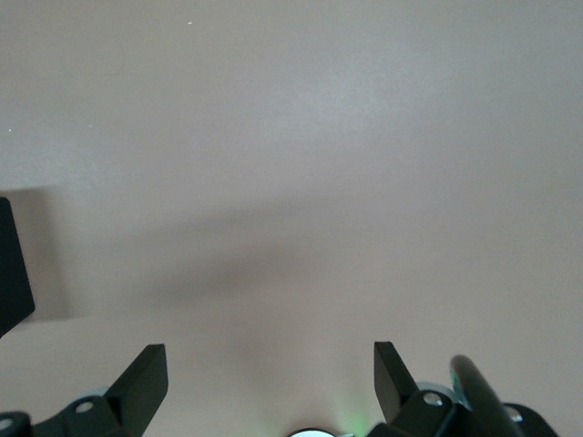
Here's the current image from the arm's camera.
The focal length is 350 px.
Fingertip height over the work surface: 18.1 in
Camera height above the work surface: 24.0 in
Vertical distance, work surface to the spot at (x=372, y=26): 0.0 in
